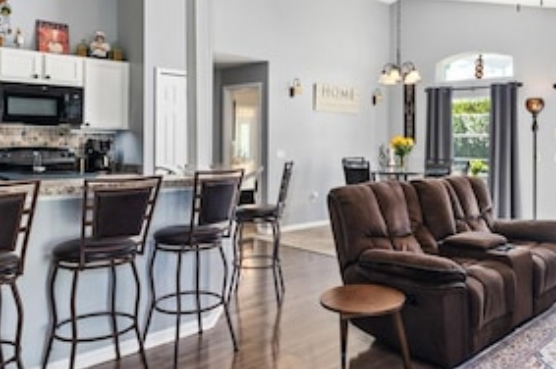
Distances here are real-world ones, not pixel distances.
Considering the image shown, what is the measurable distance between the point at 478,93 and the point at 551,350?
16.8 ft

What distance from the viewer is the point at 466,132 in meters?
7.88

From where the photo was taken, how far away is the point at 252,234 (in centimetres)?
740

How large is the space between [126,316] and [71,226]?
0.61 meters

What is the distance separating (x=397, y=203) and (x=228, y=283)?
4.40 ft

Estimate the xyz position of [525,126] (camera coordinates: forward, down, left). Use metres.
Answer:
(7.09, -0.81, -3.45)

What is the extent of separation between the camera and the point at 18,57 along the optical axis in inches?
211

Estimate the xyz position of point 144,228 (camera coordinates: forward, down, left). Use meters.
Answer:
(3.30, 0.24, 0.76)

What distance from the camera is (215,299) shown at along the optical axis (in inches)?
161

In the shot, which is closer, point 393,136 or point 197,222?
point 197,222

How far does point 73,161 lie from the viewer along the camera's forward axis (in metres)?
5.82

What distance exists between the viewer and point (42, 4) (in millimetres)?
5827

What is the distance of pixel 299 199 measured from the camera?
7774 mm

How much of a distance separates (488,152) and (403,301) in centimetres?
530

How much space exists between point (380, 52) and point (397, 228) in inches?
218

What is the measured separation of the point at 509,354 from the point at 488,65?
5.40 metres

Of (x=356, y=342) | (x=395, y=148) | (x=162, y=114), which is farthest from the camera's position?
(x=395, y=148)

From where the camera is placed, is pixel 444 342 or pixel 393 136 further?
pixel 393 136

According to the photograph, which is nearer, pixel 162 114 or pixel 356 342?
pixel 356 342

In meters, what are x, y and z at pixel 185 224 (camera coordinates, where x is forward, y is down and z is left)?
(3.70, 0.25, 0.59)

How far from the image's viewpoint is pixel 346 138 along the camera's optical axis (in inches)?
327

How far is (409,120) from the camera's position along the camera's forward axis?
27.7 feet

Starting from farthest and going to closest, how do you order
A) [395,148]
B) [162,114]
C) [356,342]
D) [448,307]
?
[395,148] > [162,114] > [356,342] > [448,307]
